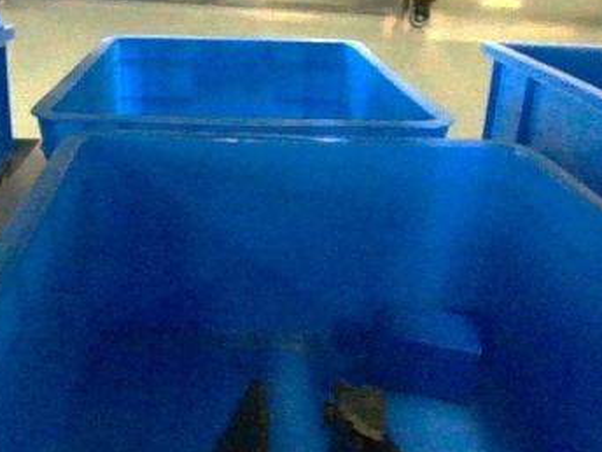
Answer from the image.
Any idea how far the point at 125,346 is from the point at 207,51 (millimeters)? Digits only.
504
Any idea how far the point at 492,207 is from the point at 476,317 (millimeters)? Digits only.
89
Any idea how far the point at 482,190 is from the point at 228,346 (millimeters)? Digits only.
217
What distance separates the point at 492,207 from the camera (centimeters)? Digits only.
51.8
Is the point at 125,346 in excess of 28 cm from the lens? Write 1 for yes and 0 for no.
1
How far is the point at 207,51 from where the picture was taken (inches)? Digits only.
35.9
